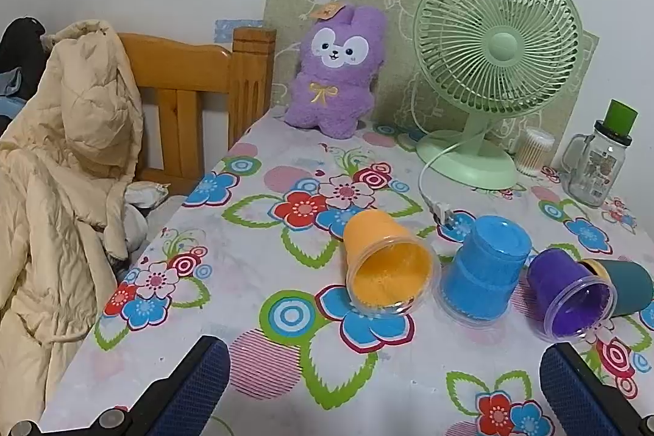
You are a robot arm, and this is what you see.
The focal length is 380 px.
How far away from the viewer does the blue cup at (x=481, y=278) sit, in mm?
298 millimeters
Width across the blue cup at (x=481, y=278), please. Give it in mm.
58 millimeters
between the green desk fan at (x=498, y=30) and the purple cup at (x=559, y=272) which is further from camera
the green desk fan
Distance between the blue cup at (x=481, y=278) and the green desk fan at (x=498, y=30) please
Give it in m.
0.287 meters
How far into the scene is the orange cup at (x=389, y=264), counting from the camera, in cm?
33.6 centimeters
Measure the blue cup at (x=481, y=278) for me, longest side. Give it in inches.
3.6 inches
